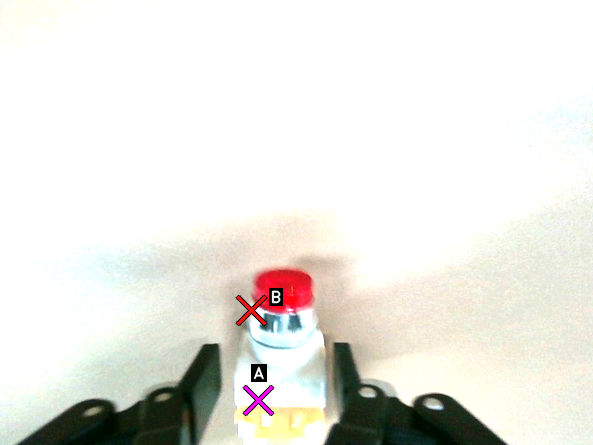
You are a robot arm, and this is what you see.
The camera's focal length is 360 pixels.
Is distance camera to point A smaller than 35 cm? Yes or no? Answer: Yes
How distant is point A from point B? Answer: Roughly 3.6 cm
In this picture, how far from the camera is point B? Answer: Roughly 14.3 cm
